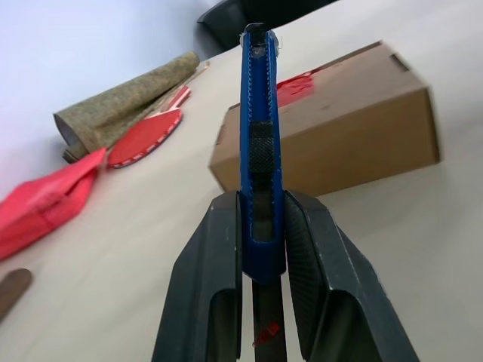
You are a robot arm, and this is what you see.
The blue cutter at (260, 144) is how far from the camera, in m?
0.100 meters
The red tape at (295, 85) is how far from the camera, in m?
0.259 meters
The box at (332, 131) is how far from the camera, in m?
0.190 meters
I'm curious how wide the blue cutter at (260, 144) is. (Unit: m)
0.014 meters
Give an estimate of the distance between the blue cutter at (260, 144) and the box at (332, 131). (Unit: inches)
4.2 inches
